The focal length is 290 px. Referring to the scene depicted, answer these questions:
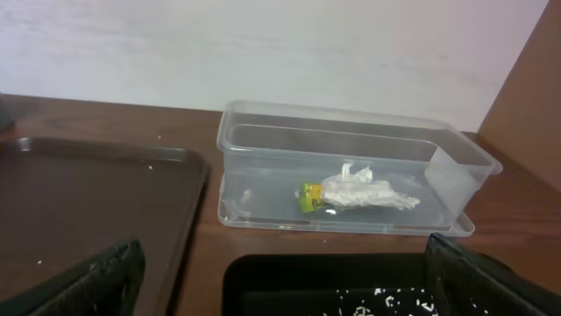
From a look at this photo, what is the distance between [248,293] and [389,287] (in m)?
0.14

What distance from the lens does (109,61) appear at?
539 millimetres

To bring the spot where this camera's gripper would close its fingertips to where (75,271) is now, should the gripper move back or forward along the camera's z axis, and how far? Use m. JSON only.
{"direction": "back", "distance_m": 0.026}

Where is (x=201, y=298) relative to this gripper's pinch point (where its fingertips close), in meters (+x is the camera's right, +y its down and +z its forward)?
(-0.067, 0.089, 0.153)

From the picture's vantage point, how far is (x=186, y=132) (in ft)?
1.65

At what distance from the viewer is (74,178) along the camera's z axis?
0.36 meters

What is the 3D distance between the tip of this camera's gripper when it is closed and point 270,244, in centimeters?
22.0

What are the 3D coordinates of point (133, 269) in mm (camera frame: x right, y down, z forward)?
(-46, 36, 90)

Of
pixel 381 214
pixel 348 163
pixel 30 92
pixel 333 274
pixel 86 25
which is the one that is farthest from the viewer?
pixel 30 92

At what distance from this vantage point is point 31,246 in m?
0.27

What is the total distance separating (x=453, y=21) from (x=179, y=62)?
0.53m

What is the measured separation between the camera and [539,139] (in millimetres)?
524

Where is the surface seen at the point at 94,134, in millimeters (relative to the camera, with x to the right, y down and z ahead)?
(-299, -36, 460)

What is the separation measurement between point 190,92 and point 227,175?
33.8cm

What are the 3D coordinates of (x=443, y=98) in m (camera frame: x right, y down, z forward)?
(0.359, -0.125, 0.612)

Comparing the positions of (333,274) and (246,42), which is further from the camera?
(246,42)

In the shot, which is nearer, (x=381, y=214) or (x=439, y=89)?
(x=381, y=214)

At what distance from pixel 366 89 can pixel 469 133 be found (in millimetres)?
279

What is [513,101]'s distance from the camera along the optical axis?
582 millimetres

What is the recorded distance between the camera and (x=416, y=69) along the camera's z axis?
576 millimetres

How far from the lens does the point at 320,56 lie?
0.55m

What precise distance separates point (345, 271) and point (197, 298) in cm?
13.5

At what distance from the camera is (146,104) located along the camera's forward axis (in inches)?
23.09

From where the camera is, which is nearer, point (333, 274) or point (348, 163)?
point (333, 274)

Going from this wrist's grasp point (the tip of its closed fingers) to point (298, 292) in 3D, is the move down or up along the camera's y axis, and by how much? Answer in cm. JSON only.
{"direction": "down", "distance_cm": 9.1}

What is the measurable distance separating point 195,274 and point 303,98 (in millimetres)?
424

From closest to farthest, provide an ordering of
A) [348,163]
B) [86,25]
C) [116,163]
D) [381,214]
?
[348,163]
[381,214]
[116,163]
[86,25]
